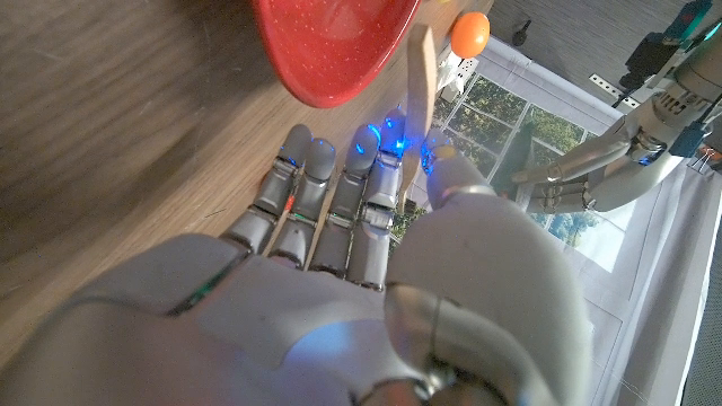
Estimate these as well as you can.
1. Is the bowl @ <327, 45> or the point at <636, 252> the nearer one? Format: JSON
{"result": "bowl @ <327, 45>"}
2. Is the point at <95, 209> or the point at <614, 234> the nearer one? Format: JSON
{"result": "point at <95, 209>"}
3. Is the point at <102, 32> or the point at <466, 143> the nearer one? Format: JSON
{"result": "point at <102, 32>"}
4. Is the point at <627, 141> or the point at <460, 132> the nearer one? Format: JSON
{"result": "point at <627, 141>"}
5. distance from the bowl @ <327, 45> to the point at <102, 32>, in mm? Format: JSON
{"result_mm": 122}
